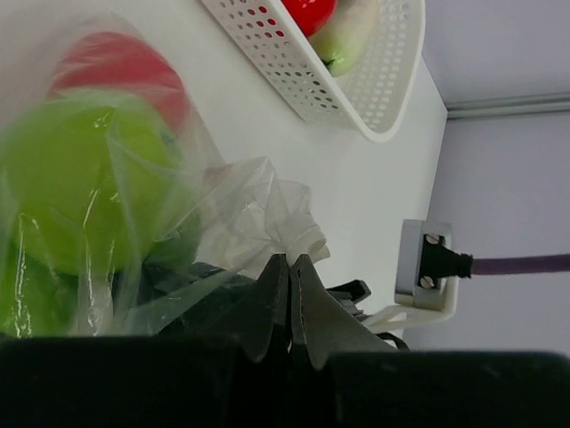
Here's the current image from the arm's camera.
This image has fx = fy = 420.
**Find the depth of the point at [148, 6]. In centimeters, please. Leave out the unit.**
30.2

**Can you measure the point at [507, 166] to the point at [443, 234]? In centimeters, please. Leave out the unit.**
69.7

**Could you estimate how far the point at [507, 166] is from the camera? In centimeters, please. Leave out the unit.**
78.3

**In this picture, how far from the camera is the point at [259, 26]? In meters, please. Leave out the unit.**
0.324

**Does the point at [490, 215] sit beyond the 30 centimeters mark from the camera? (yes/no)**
Yes.

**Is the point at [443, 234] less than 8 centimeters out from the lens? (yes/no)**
No.

